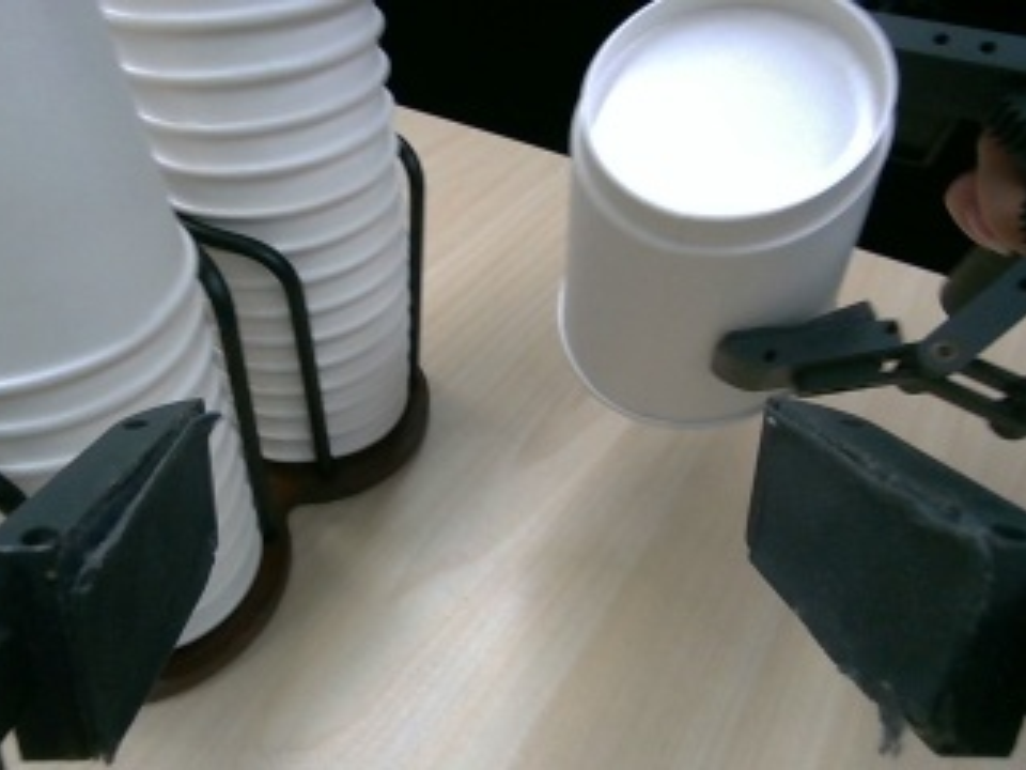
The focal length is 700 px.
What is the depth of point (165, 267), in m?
0.176
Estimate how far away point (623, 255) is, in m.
0.158
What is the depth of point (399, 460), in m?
0.311
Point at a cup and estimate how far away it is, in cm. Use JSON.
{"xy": [739, 88], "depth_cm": 14.3}
